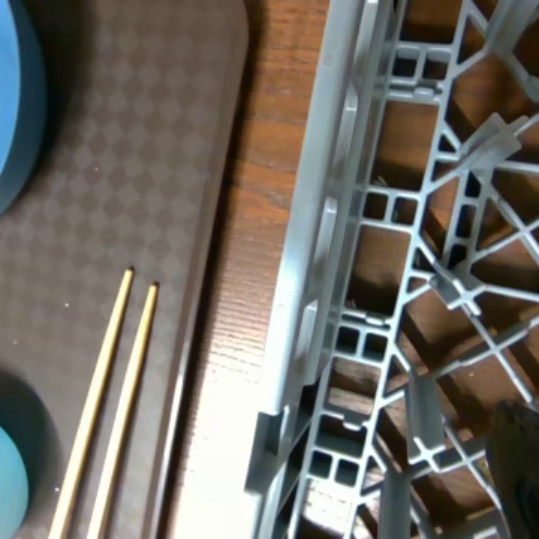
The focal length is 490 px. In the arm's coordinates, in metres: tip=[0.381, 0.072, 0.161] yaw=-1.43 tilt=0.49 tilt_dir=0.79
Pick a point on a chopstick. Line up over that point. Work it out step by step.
Chopstick: pixel (123, 406)
Spot straight below the gripper: (326, 335)
Offset right in the image ≈ -0.130 m
Offset up in the image ≈ -0.061 m
Image right, in the arm's axes = (cos(yaw), sin(yaw)) = (cos(-1.43), sin(-1.43)) = (0.140, -0.990)
Image up, in the arm's axes = (-sin(yaw), cos(yaw)) = (0.990, 0.140)
Move = offset right · image right + offset up · image up = -0.130 · (0.140, -0.990) + (-0.061) · (0.990, 0.140) = (-0.079, 0.120) m
Goal = tip + move = (0.381, 0.072) + (-0.079, 0.120) = (0.302, 0.192) m
Length of the move = √((-0.079)² + 0.120²) = 0.144 m
Lined up before moving (within 0.02 m)? 0.144 ≥ 0.02, so no
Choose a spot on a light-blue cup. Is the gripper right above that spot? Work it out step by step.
Light-blue cup: pixel (8, 484)
Spot straight below the gripper: (326, 335)
Offset right in the image ≈ -0.210 m
Offset up in the image ≈ -0.120 m
Image right, in the arm's axes = (cos(yaw), sin(yaw)) = (cos(-1.43), sin(-1.43)) = (0.140, -0.990)
Image up, in the arm's axes = (-sin(yaw), cos(yaw)) = (0.990, 0.140)
Move = offset right · image right + offset up · image up = -0.210 · (0.140, -0.990) + (-0.120) · (0.990, 0.140) = (-0.148, 0.191) m
Goal = tip + move = (0.381, 0.072) + (-0.148, 0.191) = (0.233, 0.263) m
Length of the move = √((-0.148)² + 0.191²) = 0.242 m
Lined up (within 0.02 m)? 0.242 ≥ 0.02, so no
